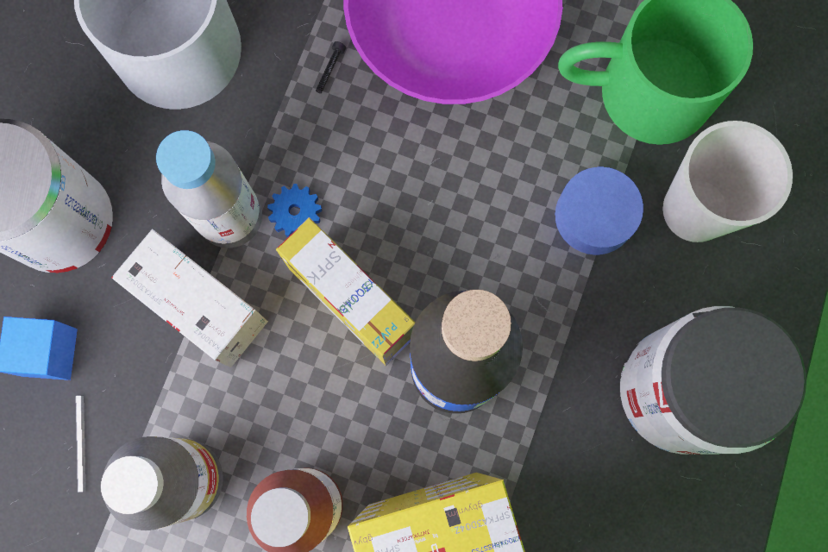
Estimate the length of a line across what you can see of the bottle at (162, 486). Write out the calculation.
Physical span ≈ 5.1 cm
Opposite edges: (150, 436), (172, 524)
Span in pixels = √((172 - 150)² + (524 - 436)²) = 91 px
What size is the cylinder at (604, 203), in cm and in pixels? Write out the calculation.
Physical span ≈ 5.9 cm
Opposite edges: (567, 241), (629, 179)
Span in pixels = √((629 - 567)² + (241 - 179)²) = 88 px
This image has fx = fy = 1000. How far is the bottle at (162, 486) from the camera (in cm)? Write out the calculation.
Distance = focal length · physical span / span in pixels = 1000 · 5.1 / 91 = 56.0 cm
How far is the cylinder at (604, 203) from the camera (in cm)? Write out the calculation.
Distance = focal length · physical span / span in pixels = 1000 · 5.9 / 88 = 67.0 cm
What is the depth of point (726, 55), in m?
0.660
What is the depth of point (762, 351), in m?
0.553
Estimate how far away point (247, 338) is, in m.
0.654
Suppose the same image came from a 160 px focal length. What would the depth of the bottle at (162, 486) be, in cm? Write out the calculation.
Distance = focal length · physical span / span in pixels = 160 · 5.1 / 91 = 9.0 cm
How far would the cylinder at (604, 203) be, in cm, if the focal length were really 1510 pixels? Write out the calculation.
Distance = focal length · physical span / span in pixels = 1510 · 5.9 / 88 = 101.2 cm
